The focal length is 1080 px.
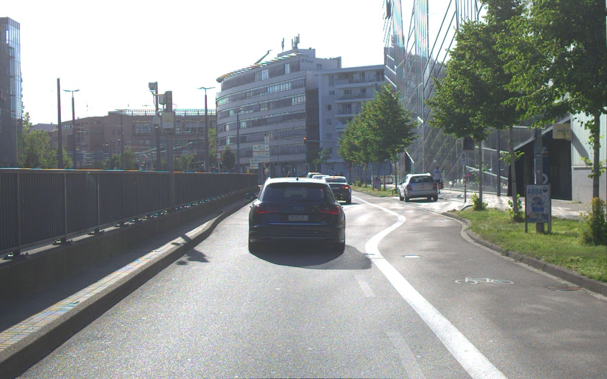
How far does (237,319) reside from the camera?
11.4 meters

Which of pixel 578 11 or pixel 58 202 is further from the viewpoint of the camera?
pixel 578 11

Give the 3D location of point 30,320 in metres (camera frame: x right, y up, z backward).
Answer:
(-2.53, -1.25, -10.13)

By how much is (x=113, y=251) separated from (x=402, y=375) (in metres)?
9.25

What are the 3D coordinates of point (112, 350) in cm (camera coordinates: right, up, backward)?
(-164, -141, -935)

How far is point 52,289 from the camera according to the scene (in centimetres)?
1270

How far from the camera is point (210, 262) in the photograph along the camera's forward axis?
59.9ft

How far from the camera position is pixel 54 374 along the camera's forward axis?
8159 millimetres

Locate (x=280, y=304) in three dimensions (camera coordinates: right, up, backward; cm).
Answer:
(-25, -138, -1265)

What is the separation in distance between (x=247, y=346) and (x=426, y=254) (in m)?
11.0

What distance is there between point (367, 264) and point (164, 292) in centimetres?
524

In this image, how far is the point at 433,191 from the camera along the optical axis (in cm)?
5688

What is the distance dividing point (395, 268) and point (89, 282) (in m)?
5.78

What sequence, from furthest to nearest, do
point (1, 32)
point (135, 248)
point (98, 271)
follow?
point (1, 32) > point (135, 248) > point (98, 271)

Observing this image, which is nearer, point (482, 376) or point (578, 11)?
point (482, 376)

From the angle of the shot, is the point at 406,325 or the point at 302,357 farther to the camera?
the point at 406,325

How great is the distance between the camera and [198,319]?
36.9 ft

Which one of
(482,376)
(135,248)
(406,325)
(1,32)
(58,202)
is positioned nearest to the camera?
(482,376)

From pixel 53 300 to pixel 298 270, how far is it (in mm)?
6029

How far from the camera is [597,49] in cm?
1981

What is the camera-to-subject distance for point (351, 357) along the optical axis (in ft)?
29.5

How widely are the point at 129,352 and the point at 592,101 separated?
13.0 m

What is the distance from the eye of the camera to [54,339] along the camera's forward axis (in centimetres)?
906
